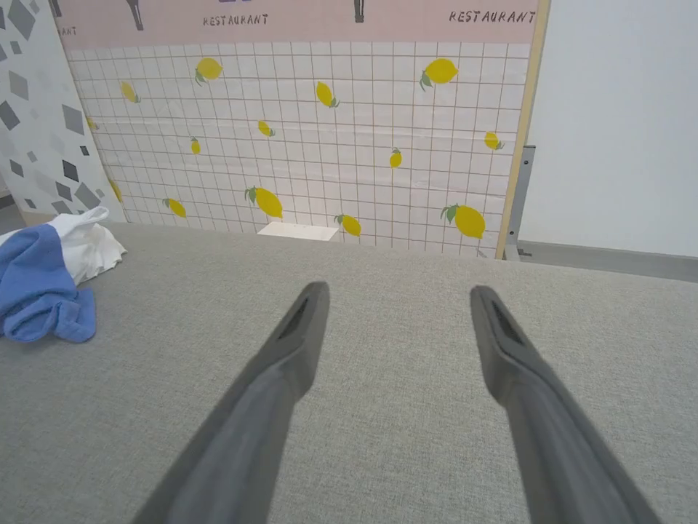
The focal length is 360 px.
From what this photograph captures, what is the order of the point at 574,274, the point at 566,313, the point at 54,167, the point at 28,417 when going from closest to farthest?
the point at 28,417 < the point at 566,313 < the point at 574,274 < the point at 54,167

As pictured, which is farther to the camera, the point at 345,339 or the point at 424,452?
the point at 345,339

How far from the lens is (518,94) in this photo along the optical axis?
754mm

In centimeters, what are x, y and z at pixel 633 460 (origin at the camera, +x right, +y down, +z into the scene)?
(18.1, 12.7, 20.7)

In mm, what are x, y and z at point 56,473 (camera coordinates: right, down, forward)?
(-189, 136, 242)

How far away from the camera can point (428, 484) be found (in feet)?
0.691

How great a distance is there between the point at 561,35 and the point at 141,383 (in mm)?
1074

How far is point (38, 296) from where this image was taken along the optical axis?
352 mm

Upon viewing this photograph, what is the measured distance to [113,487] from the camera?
0.757ft

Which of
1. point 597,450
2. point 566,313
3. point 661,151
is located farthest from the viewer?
point 661,151

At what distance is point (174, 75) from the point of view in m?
0.990

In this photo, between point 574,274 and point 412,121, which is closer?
point 574,274

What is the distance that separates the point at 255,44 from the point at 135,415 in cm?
88.7

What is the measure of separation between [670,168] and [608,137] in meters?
0.190

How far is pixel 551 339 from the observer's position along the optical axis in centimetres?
30.4

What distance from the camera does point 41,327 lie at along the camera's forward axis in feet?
1.098

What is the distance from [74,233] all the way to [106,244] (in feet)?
0.153

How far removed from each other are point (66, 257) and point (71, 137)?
1.061 meters

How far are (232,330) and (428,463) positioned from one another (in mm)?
206

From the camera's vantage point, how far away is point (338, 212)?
1044 mm

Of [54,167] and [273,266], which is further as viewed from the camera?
[54,167]

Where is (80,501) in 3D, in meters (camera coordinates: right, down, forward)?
(-0.162, 0.145, 0.226)

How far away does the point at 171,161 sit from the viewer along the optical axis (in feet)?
3.727
